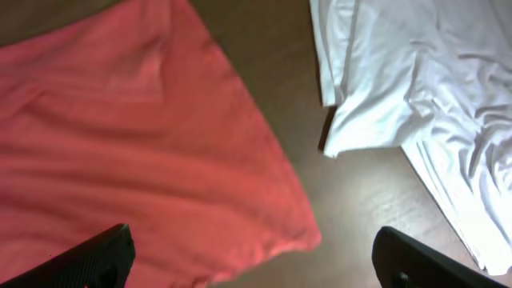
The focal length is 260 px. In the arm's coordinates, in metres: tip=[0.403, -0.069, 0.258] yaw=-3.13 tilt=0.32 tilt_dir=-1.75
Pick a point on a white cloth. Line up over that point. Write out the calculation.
White cloth: pixel (416, 80)
Where the gripper would land: (243, 146)
Gap right in the image ~ 0.230 m
Gap up in the image ~ 0.089 m
Image right, in the arm's axes = (cos(yaw), sin(yaw)) = (cos(-3.13), sin(-3.13)) = (-1.000, -0.012)
Image up, in the arm's axes = (-sin(yaw), cos(yaw)) = (0.012, -1.000)
Move = gap right * image right + gap up * image up = 0.230 * (-1.000, -0.012) + 0.089 * (0.012, -1.000) = (-0.229, -0.092) m
Goal = tip + move = (0.403, -0.069) + (-0.229, -0.092) = (0.174, -0.161) m
Length of the move = sqrt((-0.229)**2 + (-0.092)**2) = 0.247 m
Already lined up (within 0.02 m)? 0.247 >= 0.02, so no
